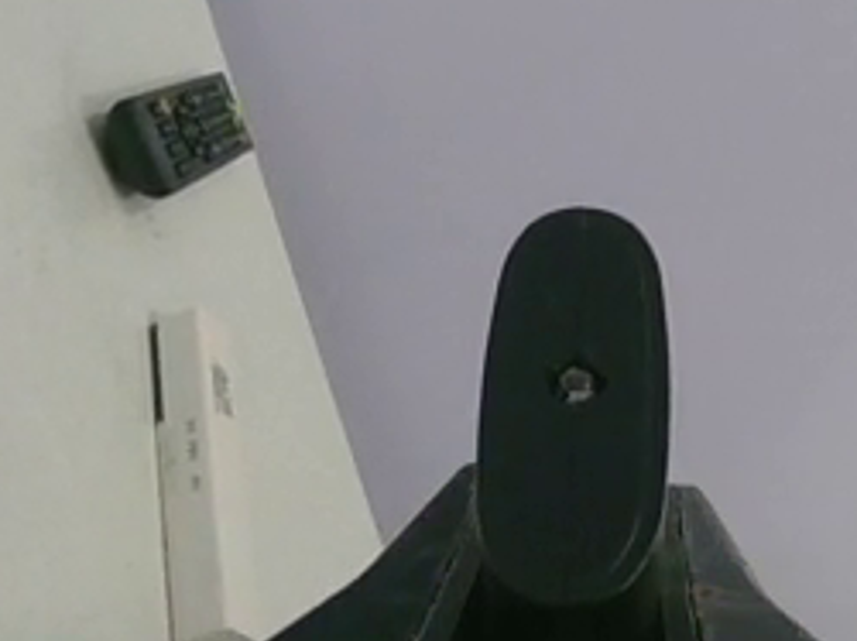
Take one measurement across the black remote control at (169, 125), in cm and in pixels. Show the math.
True size: about 4.6 cm
Endpoints: (158, 91), (189, 182)
Size in the image = sqrt((189 - 158)^2 + (182 - 91)^2) = 96 px
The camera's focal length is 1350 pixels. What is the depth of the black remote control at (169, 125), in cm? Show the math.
Distance from the camera = focal length * true size / size in the image = 1350 * 4.6 / 96 = 64.7 cm
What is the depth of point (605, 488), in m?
0.10
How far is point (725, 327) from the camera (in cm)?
83.6
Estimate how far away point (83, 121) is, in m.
0.59
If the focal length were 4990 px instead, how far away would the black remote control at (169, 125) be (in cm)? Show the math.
Distance from the camera = focal length * true size / size in the image = 4990 * 4.6 / 96 = 239.1 cm
